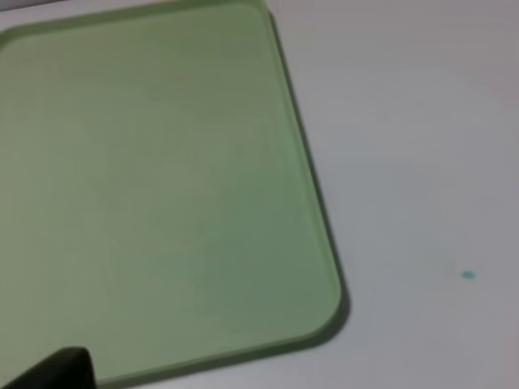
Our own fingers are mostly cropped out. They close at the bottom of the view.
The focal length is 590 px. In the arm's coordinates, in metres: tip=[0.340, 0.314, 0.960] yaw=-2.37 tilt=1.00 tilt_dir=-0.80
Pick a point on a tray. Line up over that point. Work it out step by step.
Tray: at (148, 176)
Spot straight below the gripper: below the picture
Offset right in the picture ≈ -0.137 m
Offset up in the picture ≈ 0.264 m
Picture right, in the arm's axes = (cos(yaw), sin(yaw)) = (cos(-2.37), sin(-2.37)) = (-0.717, -0.697)
Picture up, in the arm's axes = (-sin(yaw), cos(yaw)) = (0.697, -0.717)
Move = offset right × picture right + offset up × picture up = -0.137 × (-0.717, -0.697) + 0.264 × (0.697, -0.717) = (0.282, -0.094) m
New position = tip + move = (0.340, 0.314) + (0.282, -0.094) = (0.622, 0.220) m
Distance to move = √(0.282² + (-0.094)²) = 0.297 m
Already lined up (within 0.02 m)? 0.297 ≥ 0.02, so no
